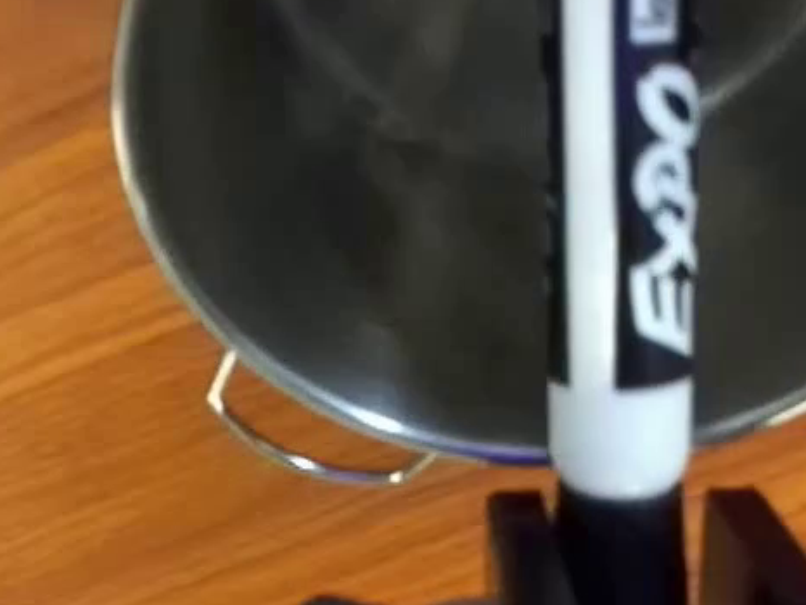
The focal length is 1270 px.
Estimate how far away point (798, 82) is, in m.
0.175
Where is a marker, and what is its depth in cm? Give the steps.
Pixel: (626, 222)
Endpoints: (553, 250), (696, 247)
Apparent size = sqrt((696 - 553)^2 + (250 - 247)^2) = 143 px
Actual size: about 1.5 cm
Depth = focal length * actual size / apparent size = 1270 * 1.5 / 143 = 13.3 cm
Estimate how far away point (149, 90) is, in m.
0.146
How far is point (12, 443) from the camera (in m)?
0.280
